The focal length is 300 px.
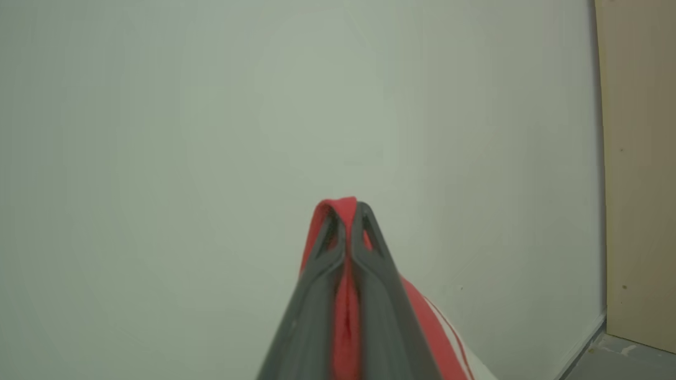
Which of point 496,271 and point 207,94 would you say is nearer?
point 207,94

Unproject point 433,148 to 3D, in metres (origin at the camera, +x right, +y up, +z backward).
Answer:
(0.177, 0.077, -0.562)

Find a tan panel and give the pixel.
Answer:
(673, 153)

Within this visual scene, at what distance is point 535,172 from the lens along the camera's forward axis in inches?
28.57

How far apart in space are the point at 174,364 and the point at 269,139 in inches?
12.20

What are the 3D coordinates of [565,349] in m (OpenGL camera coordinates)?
(0.725, -0.511, -0.899)

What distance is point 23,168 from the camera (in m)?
0.287

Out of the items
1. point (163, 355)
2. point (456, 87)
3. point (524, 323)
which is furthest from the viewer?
point (524, 323)

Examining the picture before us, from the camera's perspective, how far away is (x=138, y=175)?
1.106 feet

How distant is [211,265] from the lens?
0.381 metres

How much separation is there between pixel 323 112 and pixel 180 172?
0.208m

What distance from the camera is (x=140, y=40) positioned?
0.333m

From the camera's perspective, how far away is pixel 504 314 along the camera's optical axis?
718 mm

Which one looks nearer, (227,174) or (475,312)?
(227,174)

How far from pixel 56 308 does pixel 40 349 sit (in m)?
0.047

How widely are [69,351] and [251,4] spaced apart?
459mm

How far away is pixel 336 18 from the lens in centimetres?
45.2

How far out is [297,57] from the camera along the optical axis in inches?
16.64
